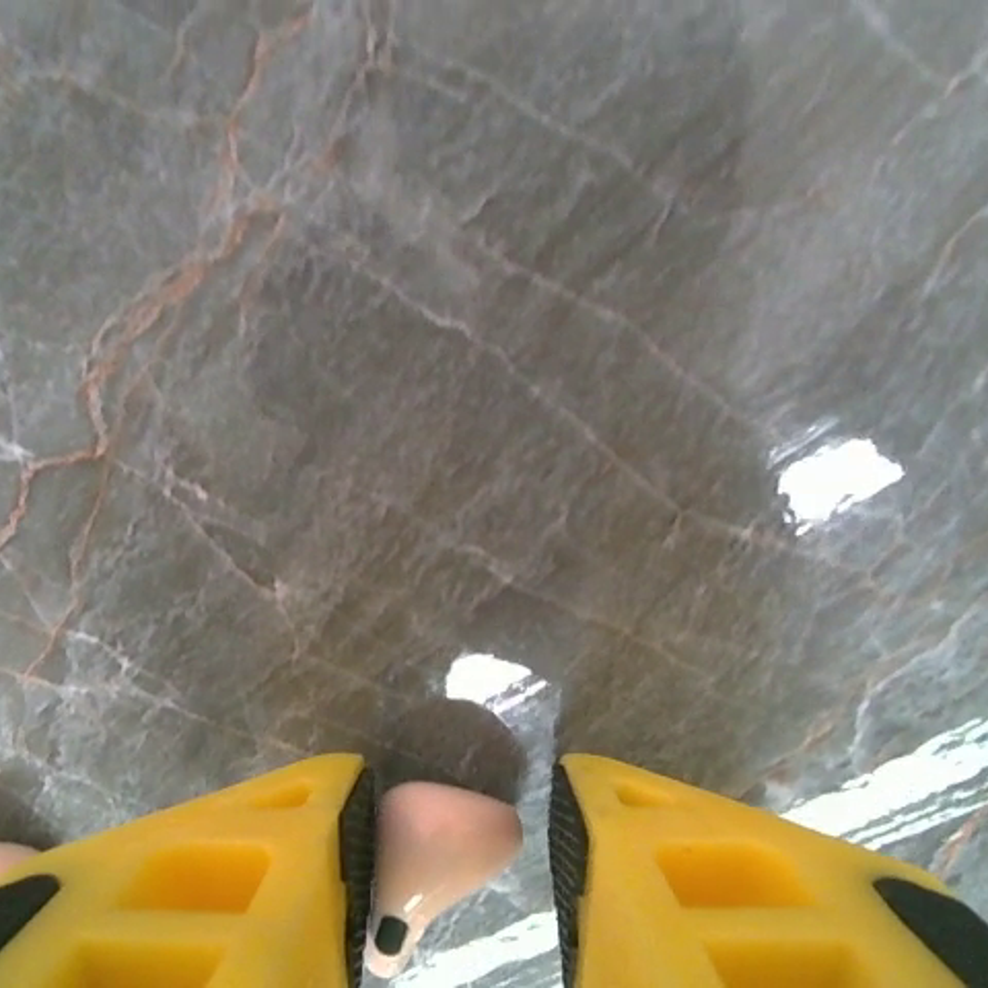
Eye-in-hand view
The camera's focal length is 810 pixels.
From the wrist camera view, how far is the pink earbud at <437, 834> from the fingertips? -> roughly 8 mm
